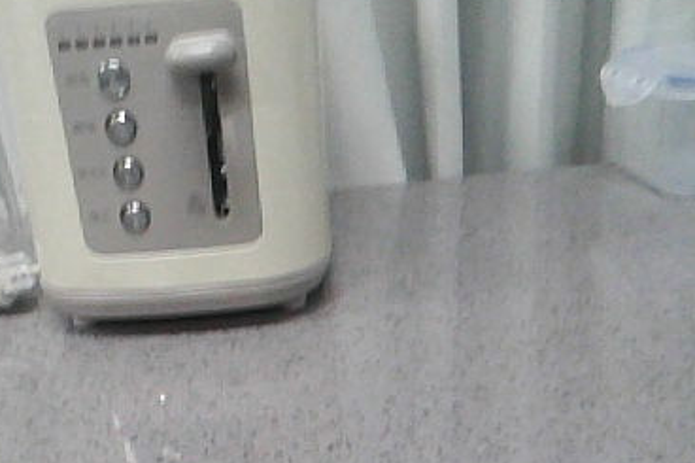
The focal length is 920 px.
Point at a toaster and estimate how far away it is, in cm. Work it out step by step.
Position in the image: (165, 87)
Edge pixels: (19, 140), (320, 121)
Apparent size = sqrt((320 - 19)^2 + (140 - 121)^2) = 302 px
Physical size ≈ 13.8 cm
Distance from the camera = focal length * physical size / apparent size = 920 * 13.8 / 302 = 42.0 cm
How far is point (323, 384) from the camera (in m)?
0.396
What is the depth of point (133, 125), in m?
0.408
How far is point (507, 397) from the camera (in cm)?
37.1
